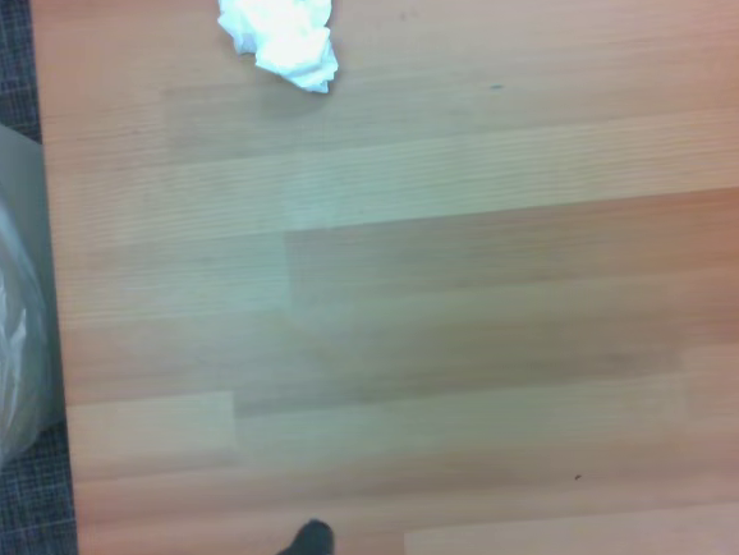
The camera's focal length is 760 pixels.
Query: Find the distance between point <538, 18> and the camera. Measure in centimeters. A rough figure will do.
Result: 43 cm
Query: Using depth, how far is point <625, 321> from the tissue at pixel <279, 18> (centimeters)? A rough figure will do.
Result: 25 cm
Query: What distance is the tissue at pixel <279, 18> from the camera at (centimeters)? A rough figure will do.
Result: 41 cm
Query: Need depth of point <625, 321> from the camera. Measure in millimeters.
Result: 429 mm
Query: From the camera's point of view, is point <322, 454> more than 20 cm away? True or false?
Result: true
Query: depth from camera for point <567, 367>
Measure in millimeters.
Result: 429 mm
